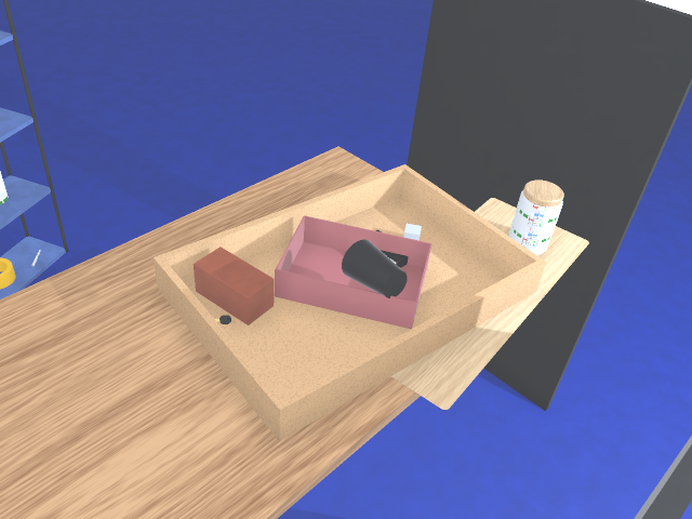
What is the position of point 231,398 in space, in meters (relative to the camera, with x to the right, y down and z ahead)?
(-0.179, 0.218, 1.043)

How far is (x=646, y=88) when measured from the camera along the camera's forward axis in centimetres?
139.0

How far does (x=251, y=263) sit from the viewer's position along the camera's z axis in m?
1.289

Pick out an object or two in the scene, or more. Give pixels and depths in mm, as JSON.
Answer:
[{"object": "jar", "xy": [536, 215], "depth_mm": 1315}, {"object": "cup", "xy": [373, 269], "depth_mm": 1144}, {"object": "bin", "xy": [323, 261], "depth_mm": 1306}, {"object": "box", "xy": [234, 284], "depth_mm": 1139}]

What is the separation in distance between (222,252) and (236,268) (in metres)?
0.052

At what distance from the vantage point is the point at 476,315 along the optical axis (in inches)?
46.50

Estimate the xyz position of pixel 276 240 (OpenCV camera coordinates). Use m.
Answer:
(-0.139, -0.038, 1.328)

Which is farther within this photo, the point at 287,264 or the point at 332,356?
the point at 287,264

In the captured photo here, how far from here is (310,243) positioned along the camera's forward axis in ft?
4.412

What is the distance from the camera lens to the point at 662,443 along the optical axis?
6.383 feet

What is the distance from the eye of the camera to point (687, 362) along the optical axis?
2207 millimetres

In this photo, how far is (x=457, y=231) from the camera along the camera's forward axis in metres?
1.396

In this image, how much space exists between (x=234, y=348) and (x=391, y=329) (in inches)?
11.83

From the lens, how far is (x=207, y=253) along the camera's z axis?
4.026 ft

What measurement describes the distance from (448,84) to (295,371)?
3.222ft

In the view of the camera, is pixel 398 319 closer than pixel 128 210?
Yes

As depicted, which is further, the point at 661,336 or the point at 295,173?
the point at 661,336

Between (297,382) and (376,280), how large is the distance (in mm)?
218
